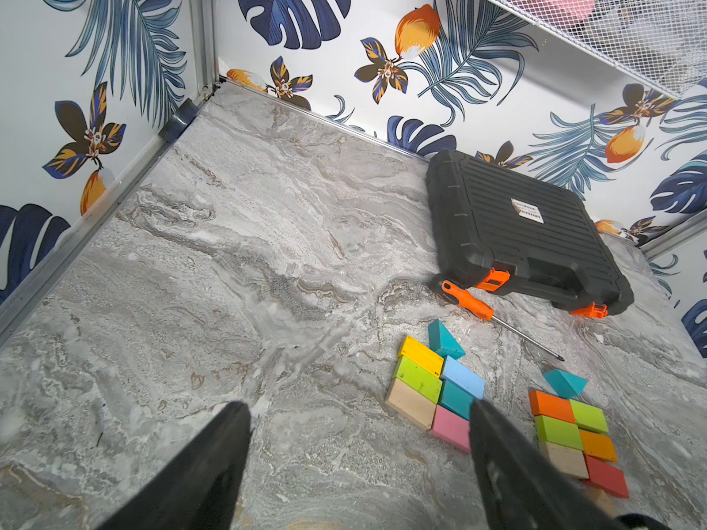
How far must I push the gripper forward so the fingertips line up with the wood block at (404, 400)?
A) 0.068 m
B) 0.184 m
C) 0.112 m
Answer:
B) 0.184 m
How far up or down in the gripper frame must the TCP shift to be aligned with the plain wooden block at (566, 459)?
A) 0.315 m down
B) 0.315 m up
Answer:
A) 0.315 m down
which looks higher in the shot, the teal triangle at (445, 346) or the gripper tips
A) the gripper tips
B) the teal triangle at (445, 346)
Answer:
B) the teal triangle at (445, 346)
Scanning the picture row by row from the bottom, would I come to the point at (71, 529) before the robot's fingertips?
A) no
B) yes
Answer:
B) yes
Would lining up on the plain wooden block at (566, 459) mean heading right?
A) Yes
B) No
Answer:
A) Yes
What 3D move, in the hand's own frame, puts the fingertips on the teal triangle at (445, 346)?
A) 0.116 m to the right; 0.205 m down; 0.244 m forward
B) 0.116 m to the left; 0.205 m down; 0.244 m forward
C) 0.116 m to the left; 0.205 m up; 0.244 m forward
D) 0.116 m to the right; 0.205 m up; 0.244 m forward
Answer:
A) 0.116 m to the right; 0.205 m down; 0.244 m forward
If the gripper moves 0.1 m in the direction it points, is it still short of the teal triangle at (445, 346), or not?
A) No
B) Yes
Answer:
B) Yes
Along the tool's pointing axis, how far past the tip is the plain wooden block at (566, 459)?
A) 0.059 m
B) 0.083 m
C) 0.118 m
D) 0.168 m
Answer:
D) 0.168 m
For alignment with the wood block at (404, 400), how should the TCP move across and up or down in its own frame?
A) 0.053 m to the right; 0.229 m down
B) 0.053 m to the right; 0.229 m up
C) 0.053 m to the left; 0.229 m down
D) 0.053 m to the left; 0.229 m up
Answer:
A) 0.053 m to the right; 0.229 m down
